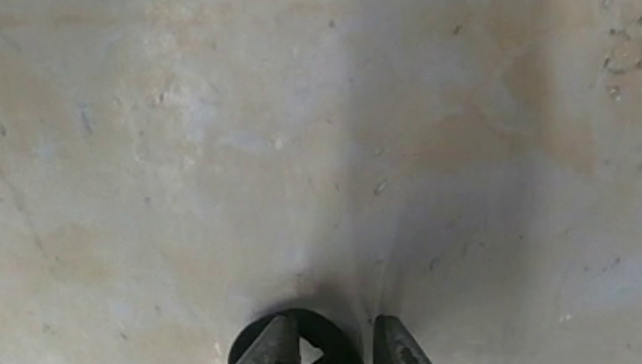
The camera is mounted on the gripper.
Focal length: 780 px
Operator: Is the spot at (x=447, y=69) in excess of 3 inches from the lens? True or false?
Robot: True.
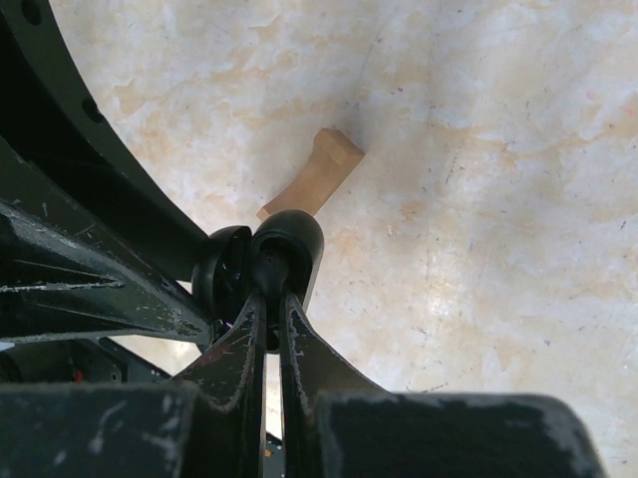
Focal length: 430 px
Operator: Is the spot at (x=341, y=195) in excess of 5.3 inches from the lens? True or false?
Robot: True.
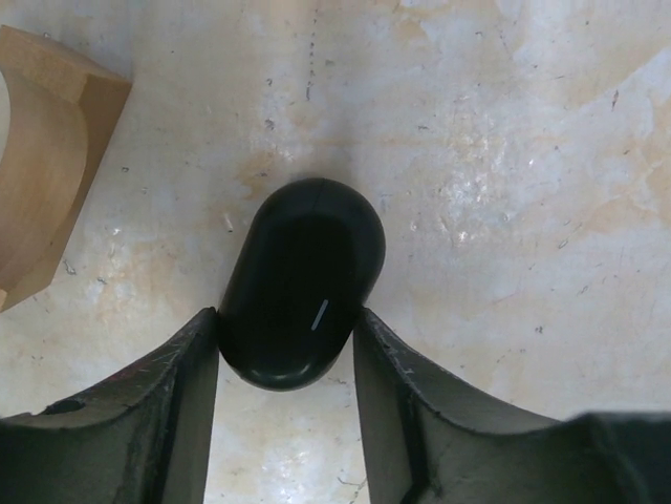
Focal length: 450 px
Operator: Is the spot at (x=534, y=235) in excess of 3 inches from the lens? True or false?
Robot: True.
